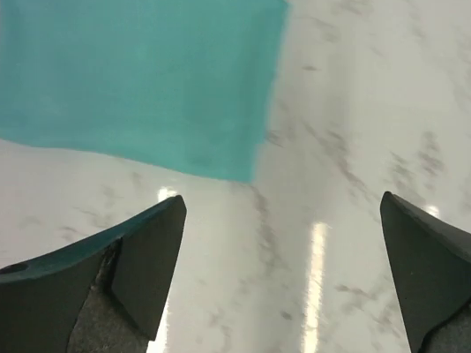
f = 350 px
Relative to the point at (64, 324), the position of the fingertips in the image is higher.
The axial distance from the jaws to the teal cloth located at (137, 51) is 178 mm.
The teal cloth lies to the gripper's left.
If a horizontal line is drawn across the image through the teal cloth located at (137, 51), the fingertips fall below it.
